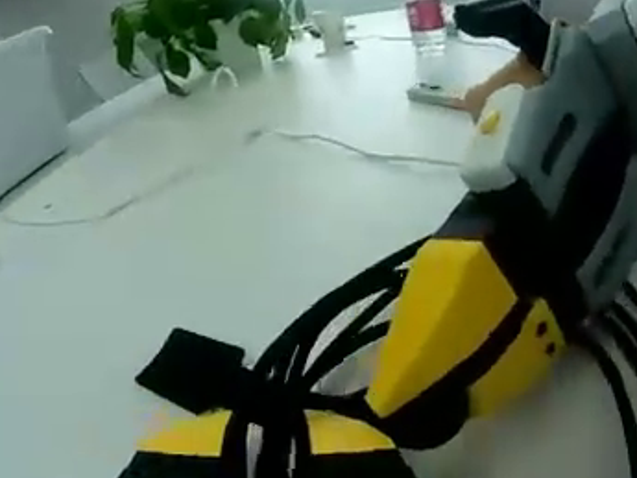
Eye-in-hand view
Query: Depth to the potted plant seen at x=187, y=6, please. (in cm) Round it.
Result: about 61 centimetres
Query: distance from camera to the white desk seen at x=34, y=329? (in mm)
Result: about 200 millimetres
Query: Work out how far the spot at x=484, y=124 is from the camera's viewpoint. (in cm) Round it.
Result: about 11 centimetres
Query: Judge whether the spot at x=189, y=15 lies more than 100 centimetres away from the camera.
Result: no
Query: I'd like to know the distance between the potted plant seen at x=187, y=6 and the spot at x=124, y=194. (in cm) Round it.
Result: about 48 centimetres
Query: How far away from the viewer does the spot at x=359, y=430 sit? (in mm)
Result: about 91 millimetres
